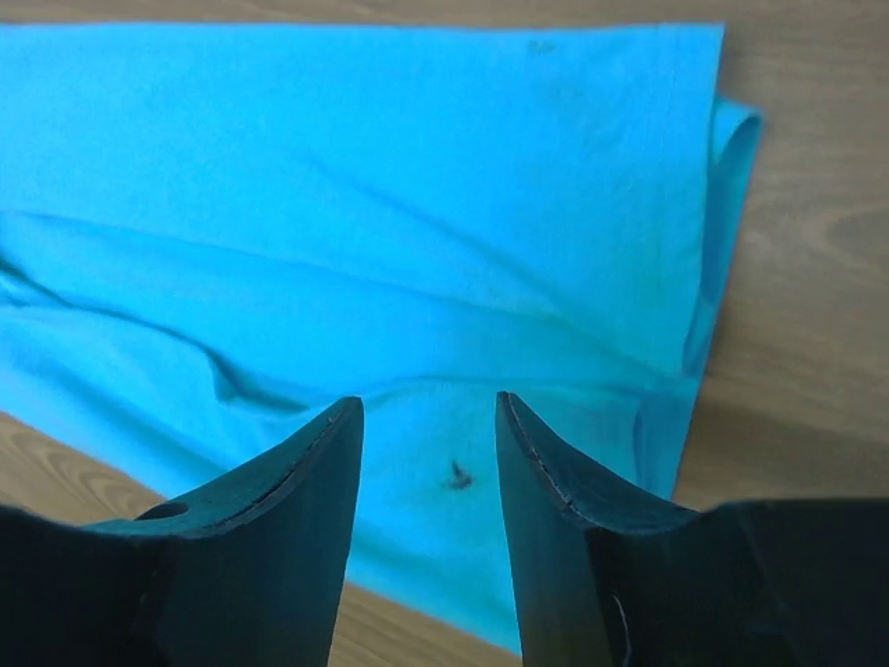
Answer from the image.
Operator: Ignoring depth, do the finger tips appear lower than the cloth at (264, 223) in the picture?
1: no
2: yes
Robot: 2
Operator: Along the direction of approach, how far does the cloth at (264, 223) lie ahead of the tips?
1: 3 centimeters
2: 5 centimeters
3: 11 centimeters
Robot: 3
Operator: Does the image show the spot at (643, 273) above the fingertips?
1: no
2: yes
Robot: 2
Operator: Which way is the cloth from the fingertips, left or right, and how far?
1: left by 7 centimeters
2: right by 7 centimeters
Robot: 1
